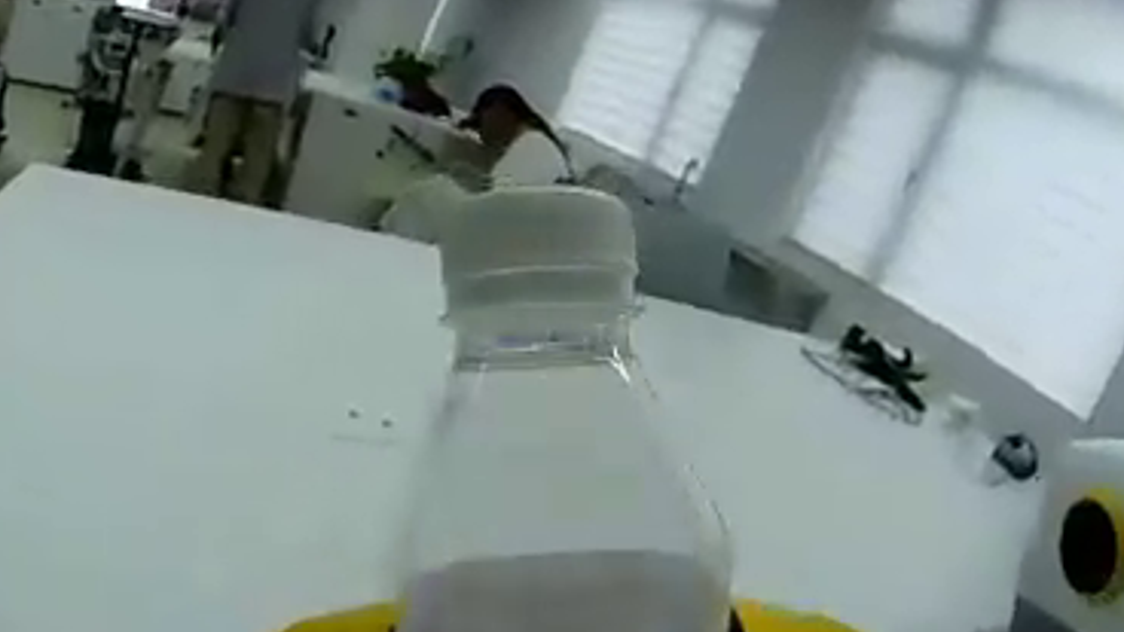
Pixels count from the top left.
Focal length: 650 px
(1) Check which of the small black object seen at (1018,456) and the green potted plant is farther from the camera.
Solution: When the small black object seen at (1018,456) and the green potted plant are compared by camera distance, the farther is the green potted plant.
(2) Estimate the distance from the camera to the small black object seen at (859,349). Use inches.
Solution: Relative to the camera, the small black object seen at (859,349) sits at a depth of 71.9 inches.
